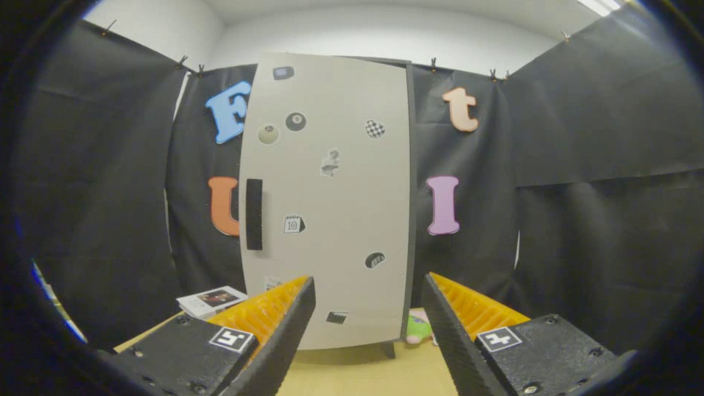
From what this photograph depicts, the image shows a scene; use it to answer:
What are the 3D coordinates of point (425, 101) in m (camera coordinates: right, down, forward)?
(0.368, -0.560, 1.096)

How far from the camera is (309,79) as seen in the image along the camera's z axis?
39.8cm

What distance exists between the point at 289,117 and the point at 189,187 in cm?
92.1

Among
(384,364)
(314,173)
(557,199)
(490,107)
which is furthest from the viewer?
(490,107)

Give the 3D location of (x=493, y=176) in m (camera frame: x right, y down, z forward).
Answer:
(0.714, -0.123, 1.067)

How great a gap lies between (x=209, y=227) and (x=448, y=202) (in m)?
1.120

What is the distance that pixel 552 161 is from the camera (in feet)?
2.603

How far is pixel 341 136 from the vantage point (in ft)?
1.382

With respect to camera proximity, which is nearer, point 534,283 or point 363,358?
point 363,358

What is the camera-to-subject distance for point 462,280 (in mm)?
1063

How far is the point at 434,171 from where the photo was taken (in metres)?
1.080

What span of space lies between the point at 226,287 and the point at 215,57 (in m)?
1.699

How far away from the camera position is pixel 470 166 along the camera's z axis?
1064 millimetres

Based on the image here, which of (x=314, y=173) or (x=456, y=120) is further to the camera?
(x=456, y=120)

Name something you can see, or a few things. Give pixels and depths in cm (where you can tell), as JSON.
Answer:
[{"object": "booklet", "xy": [210, 300], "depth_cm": 66.5}, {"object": "black vertical handle", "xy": [254, 213]}, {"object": "shoe cabinet", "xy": [327, 204], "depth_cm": 41.4}]

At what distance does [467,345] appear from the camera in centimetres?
7.3

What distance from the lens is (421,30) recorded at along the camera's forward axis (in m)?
1.179

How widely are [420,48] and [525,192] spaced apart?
1133mm
